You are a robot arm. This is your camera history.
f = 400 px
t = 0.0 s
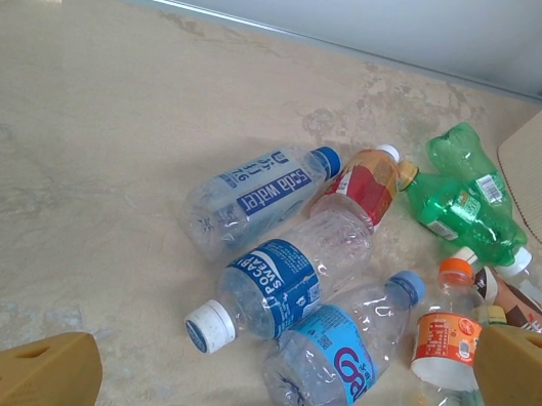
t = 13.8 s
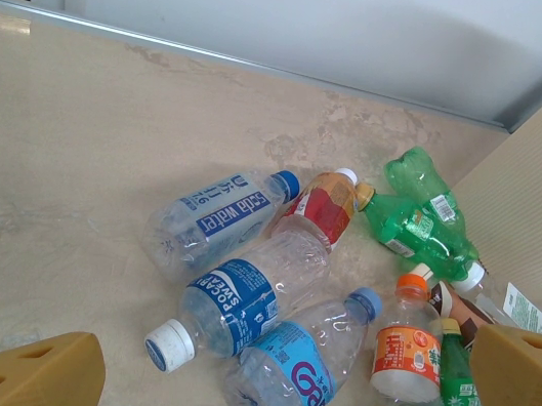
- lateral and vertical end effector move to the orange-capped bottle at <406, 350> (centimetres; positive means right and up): +10.6, -19.3
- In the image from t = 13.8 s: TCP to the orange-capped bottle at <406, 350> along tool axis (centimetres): 18.0
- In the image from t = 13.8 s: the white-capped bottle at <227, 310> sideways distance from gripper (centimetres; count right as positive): -3.8
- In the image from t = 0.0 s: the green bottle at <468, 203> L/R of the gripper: right
